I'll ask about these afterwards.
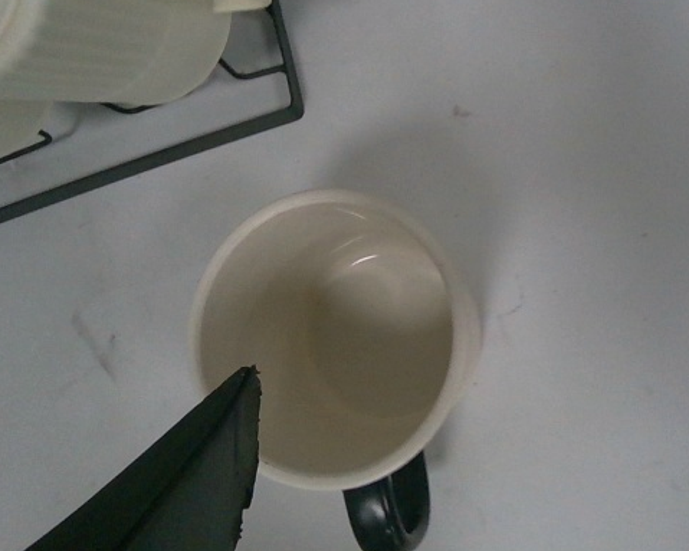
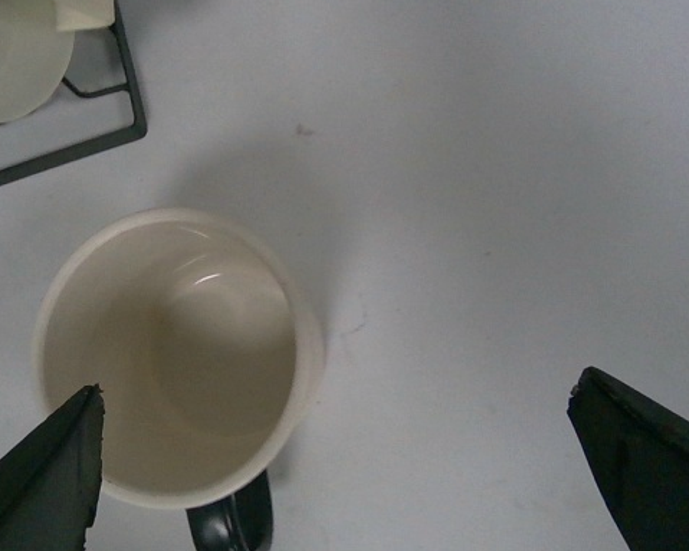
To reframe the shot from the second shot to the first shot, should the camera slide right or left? left
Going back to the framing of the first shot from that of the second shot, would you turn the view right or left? left
